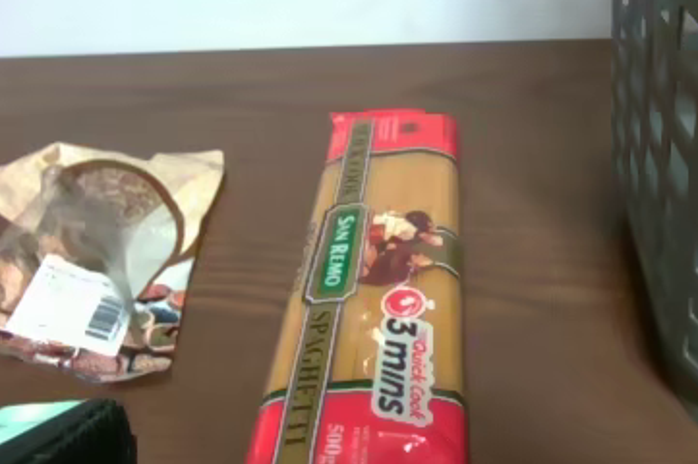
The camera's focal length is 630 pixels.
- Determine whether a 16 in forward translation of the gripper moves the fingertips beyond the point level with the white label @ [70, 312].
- Yes
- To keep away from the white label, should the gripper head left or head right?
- Right
